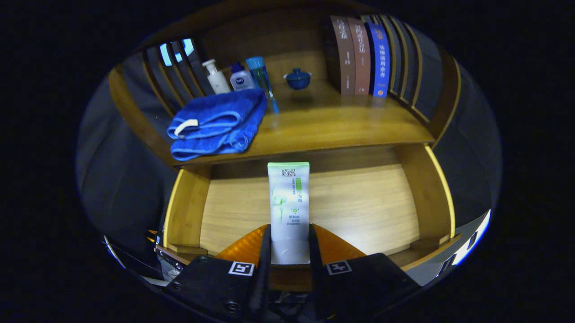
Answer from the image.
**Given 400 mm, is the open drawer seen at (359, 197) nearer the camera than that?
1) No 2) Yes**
2

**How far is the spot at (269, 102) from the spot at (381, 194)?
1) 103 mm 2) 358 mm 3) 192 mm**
2

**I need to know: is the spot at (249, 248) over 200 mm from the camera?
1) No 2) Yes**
1

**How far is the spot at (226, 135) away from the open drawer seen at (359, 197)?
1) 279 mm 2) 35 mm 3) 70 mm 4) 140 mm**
1

